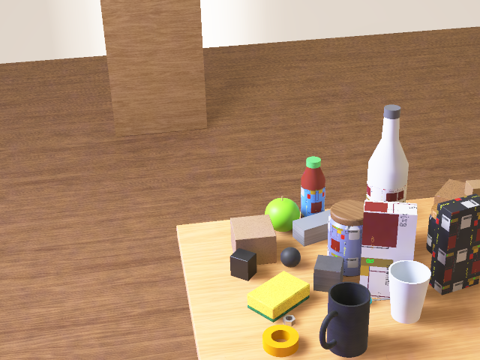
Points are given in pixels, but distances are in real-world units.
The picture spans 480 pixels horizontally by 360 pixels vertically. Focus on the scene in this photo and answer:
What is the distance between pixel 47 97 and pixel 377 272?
4.00 metres

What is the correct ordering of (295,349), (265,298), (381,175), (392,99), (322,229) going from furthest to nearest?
(392,99), (322,229), (381,175), (265,298), (295,349)

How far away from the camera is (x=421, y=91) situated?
481.3 centimetres

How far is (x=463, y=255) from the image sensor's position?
4.308 ft

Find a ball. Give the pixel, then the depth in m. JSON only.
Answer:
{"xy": [290, 257], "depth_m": 1.406}

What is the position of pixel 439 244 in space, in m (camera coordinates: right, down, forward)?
(0.357, 0.116, 1.308)

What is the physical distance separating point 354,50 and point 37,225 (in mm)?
3118

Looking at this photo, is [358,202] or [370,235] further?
[358,202]

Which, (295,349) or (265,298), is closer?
(295,349)

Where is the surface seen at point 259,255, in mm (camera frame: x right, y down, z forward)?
(39, 147, 1431)

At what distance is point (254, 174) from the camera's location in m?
3.82

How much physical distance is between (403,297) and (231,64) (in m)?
4.33

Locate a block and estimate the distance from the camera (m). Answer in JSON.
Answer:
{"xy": [328, 272], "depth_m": 1.334}

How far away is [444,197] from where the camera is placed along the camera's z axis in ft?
5.16

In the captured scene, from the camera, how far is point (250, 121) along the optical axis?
444.8 centimetres

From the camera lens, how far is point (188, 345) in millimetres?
2632

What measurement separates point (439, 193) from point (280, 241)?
0.37m

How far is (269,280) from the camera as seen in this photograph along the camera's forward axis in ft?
4.40

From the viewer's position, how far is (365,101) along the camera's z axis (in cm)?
468.8
